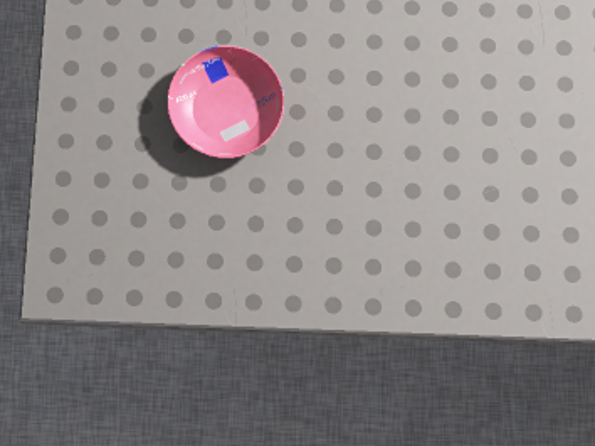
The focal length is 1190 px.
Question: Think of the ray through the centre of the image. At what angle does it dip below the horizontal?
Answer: 79 degrees.

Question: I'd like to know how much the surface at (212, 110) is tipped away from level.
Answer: 0 degrees.

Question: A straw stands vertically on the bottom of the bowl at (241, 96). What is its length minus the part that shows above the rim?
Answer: 0.020 metres.

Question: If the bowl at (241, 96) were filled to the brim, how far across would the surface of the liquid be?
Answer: 0.089 metres.

